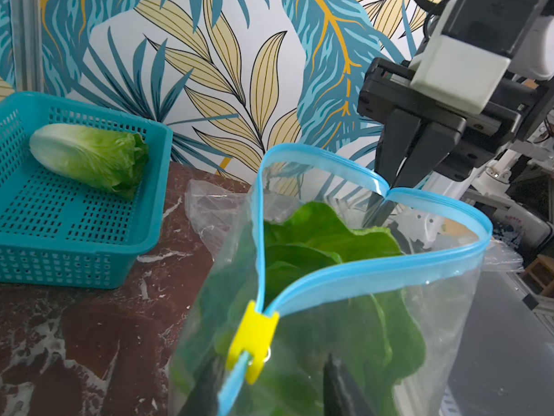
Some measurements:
- Find a yellow slider and give the pixel.
- <252, 339>
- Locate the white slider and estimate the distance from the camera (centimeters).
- The camera can't see the white slider from here.
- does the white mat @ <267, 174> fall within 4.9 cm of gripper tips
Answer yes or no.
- I'd need a view that shows the white mat, and this one doesn't.
